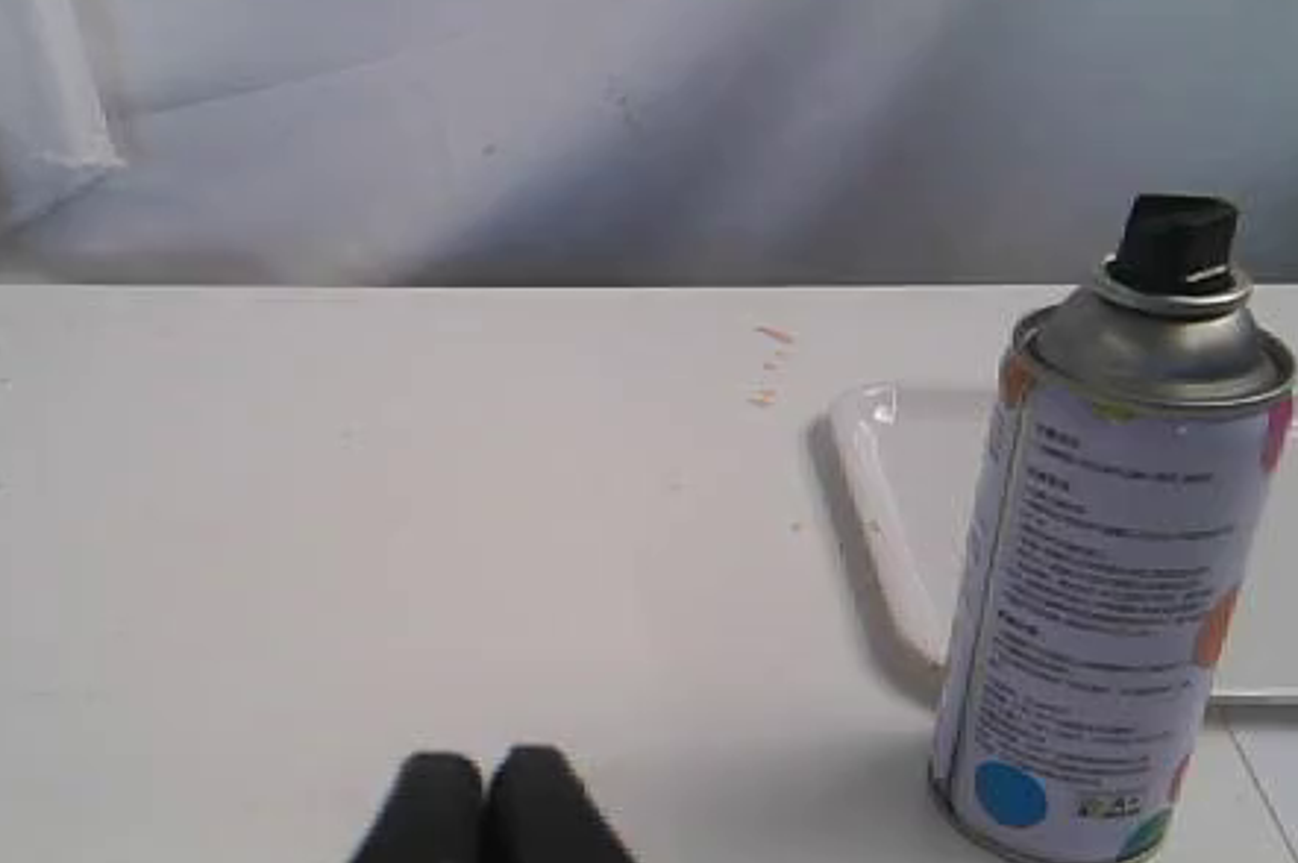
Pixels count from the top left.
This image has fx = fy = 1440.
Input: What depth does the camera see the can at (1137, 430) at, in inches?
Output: About 11.8 inches.
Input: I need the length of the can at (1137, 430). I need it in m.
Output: around 0.164 metres
